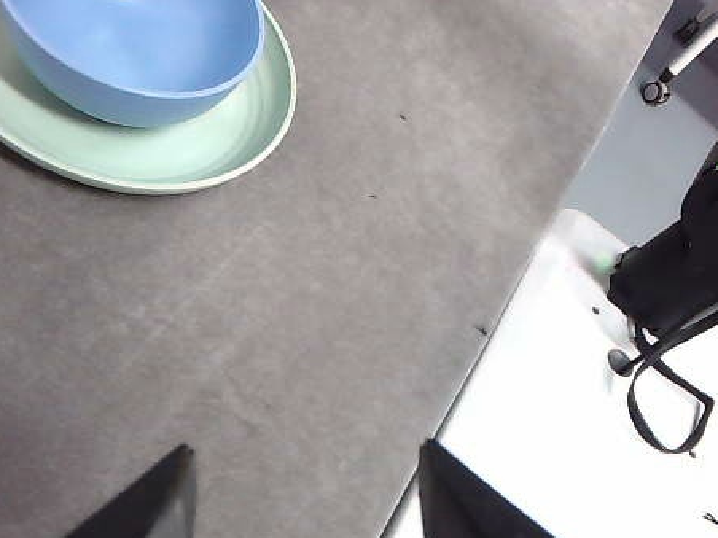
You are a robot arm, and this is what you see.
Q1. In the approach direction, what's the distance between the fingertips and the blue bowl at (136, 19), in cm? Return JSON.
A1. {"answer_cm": 34.6}

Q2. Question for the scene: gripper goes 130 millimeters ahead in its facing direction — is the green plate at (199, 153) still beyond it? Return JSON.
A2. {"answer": true}

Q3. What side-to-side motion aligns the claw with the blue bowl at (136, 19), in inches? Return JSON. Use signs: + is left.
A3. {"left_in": 4.0}

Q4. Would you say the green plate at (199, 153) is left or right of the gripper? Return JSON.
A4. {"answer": "left"}

